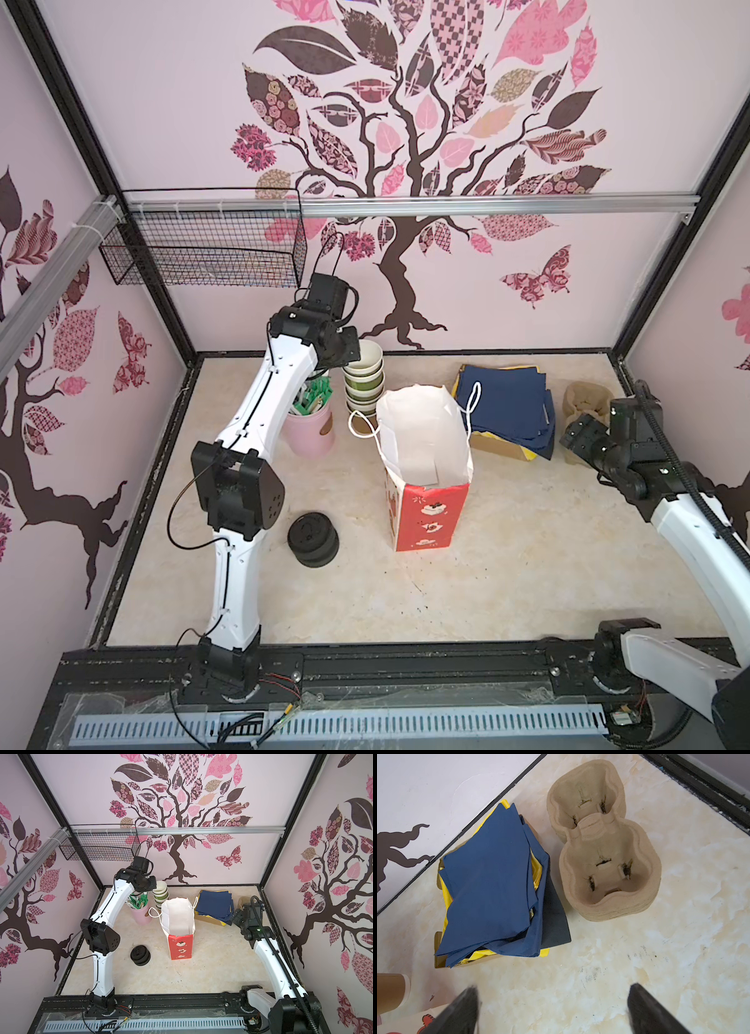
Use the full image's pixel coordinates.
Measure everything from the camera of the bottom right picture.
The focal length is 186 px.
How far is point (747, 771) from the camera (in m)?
0.270
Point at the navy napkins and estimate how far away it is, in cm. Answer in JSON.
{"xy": [489, 881], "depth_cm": 32.6}
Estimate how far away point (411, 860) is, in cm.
51.3
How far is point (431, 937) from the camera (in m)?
0.420
